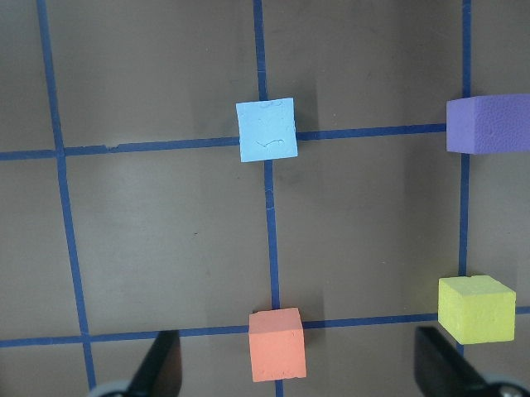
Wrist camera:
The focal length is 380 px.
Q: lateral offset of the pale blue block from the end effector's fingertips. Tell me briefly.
Best guess: 1.2 cm left.

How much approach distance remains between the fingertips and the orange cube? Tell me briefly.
Close to 26.5 cm.

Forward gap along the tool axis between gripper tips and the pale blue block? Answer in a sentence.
That'd be 24.8 cm.

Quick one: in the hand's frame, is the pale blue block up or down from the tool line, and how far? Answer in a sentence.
The pale blue block is 10.1 cm up.

